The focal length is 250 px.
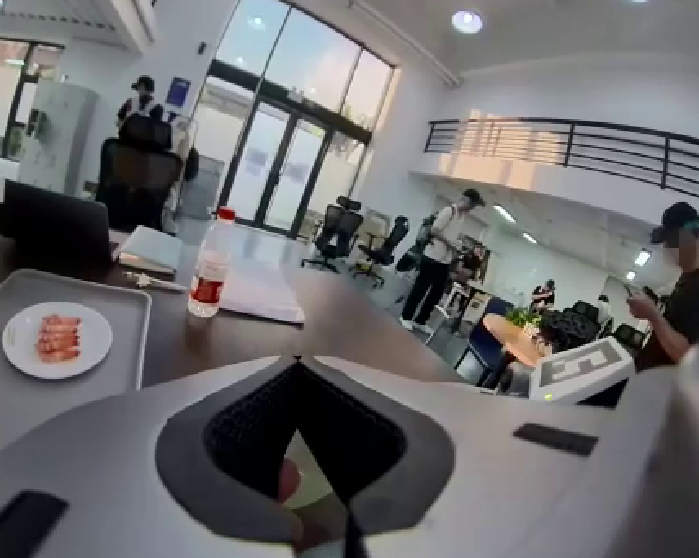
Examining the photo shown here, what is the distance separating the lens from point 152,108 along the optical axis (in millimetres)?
1561

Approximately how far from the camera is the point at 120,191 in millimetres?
966

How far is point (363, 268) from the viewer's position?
4430 mm

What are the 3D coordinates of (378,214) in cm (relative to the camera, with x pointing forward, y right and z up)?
(488.3, 59.6, 127.3)

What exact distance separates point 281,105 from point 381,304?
3.662 metres

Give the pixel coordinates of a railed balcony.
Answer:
(567, 141)

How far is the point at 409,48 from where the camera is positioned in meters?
3.707

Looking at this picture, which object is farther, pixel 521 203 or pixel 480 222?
pixel 480 222

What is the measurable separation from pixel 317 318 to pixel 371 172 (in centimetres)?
457.2

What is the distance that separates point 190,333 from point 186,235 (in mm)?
2873

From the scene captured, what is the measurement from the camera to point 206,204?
3.371 metres

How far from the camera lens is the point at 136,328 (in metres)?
0.298

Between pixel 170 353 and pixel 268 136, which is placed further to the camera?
pixel 268 136

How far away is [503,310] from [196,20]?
517.5 centimetres

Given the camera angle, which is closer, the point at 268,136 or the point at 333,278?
the point at 333,278

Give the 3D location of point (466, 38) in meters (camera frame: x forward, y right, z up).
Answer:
(3.709, 2.837, 4.889)

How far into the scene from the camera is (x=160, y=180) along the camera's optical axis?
109.1 centimetres

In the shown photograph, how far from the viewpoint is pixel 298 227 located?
15.310 feet
